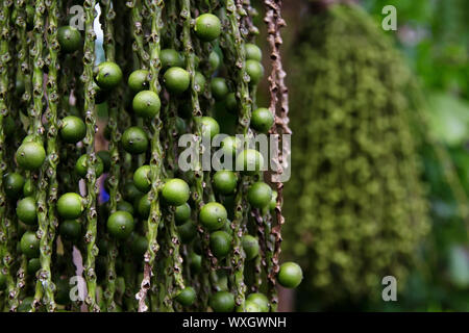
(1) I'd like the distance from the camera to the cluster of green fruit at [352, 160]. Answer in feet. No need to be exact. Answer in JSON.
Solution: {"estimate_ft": 6}
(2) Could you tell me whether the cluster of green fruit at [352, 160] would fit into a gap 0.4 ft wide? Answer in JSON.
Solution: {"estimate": false}
